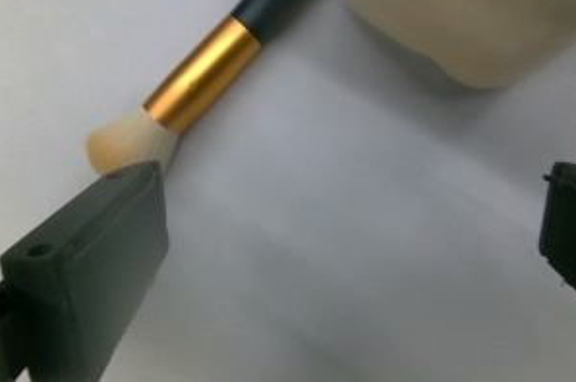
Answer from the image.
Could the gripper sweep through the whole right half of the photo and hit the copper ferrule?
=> No.
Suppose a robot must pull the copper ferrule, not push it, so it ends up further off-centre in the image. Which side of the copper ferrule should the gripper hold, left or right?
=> Left.
